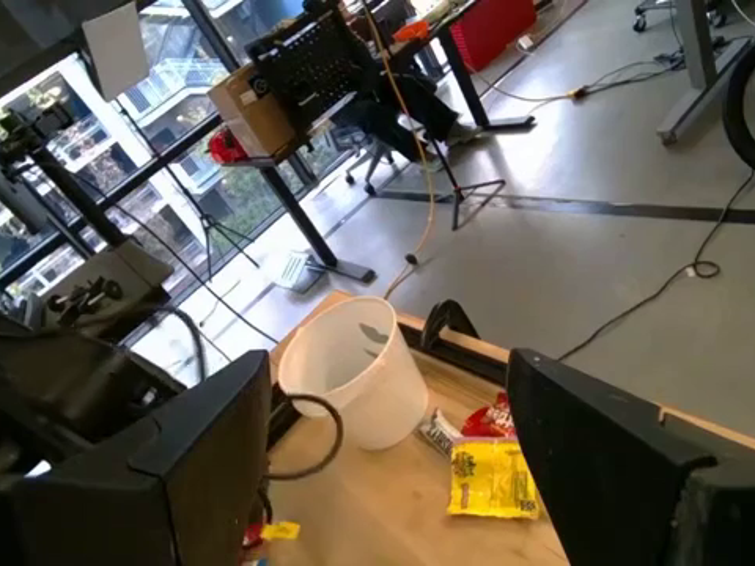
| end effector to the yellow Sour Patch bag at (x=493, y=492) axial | 10.2 inches |
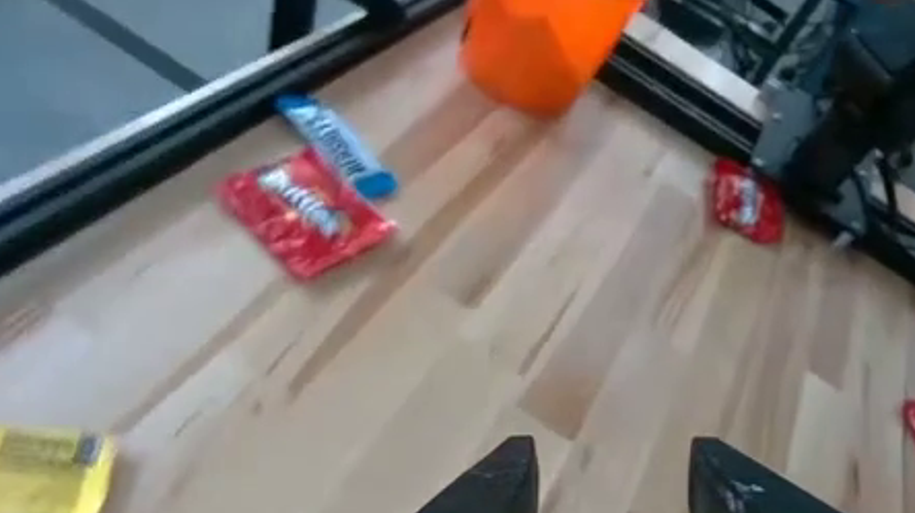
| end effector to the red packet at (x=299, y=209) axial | 11.7 inches |
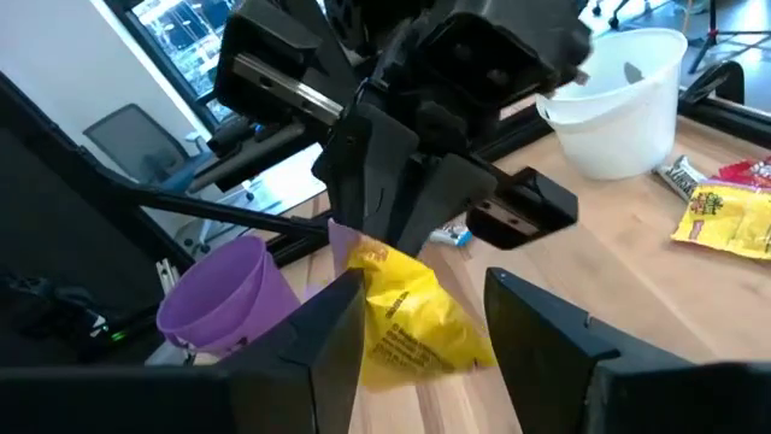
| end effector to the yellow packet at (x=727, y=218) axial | 8.6 inches |
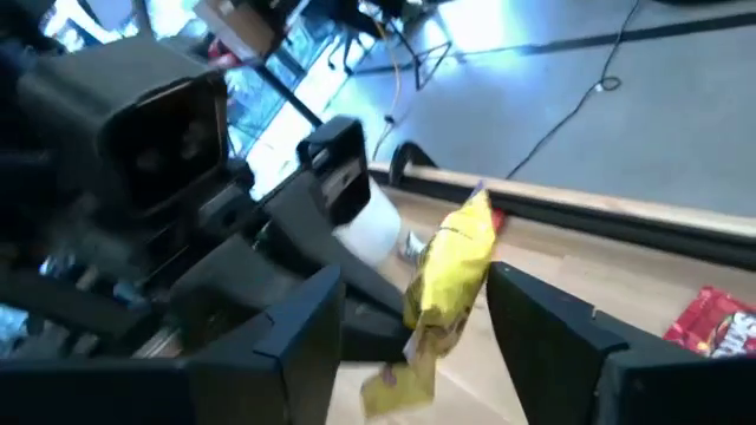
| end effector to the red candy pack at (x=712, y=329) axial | 5.0 inches |
